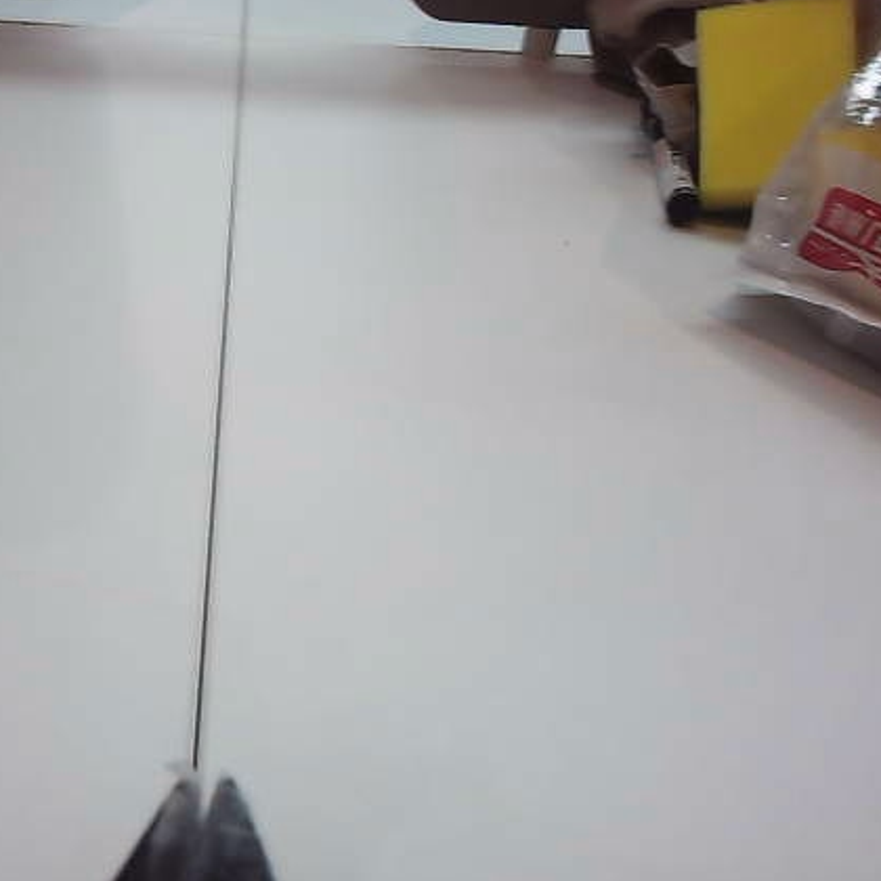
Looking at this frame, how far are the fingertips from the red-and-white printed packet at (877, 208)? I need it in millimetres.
352 mm

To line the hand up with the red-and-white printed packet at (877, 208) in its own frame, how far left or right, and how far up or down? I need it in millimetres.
right: 213 mm; down: 36 mm

